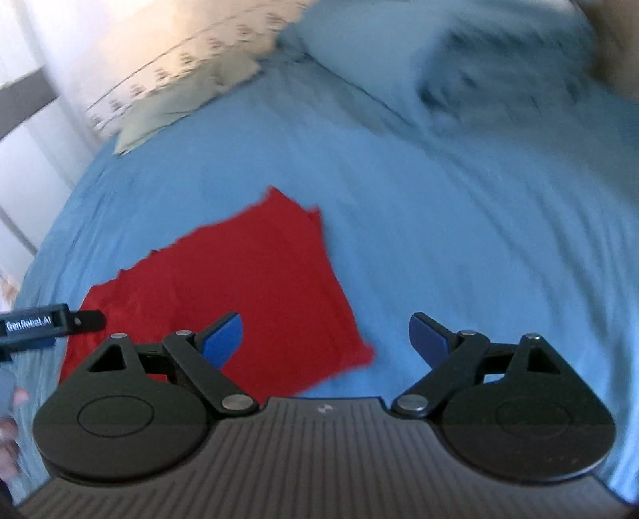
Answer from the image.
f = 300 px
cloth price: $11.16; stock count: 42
**Question:** What's the length of the vector from the spot near (439,224) to pixel (416,63)?
**Answer:** 22.8 cm

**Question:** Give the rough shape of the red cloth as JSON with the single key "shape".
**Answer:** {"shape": "irregular quadrilateral"}

**Question:** Do you think the spot near (439,224) or pixel (524,292) is closer to the camera?
**Answer:** pixel (524,292)

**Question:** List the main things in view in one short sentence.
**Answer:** A red cloth, a blue sheet, folded blue fabric, a pale patterned cloth and a black gripper are in view.

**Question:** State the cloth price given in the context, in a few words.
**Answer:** The price is $11.16.

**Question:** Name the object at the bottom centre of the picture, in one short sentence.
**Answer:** It is a black robotic gripper with two fingers.

**Question:** Between pixel (238,92) and pixel (405,185), which is at greater depth?
**Answer:** pixel (238,92)

